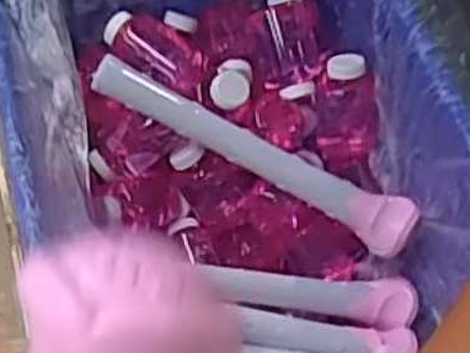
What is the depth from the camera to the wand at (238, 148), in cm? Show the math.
Edges: (91, 82), (410, 235)
Physical size parallel to the image plane ≈ 30.9 cm
Size in the image = sqrt((410 - 91)^2 + (235 - 82)^2) = 354 px
Focal length ≈ 840 px
Depth = focal length * physical size / size in the image = 840 * 30.9 / 354 = 73.3 cm
